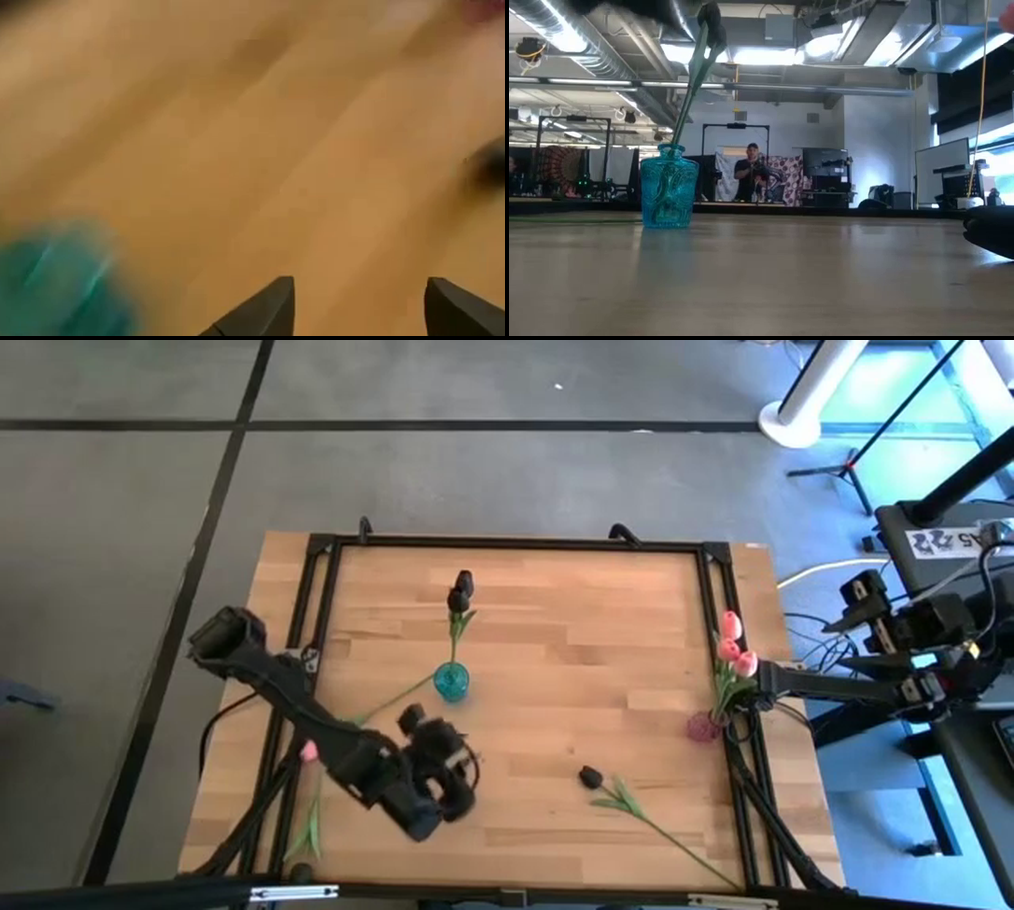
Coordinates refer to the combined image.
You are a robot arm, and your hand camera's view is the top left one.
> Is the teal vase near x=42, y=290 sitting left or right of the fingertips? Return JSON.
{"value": "left"}
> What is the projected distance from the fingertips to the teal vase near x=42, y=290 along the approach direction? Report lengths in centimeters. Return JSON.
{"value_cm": 7.7}
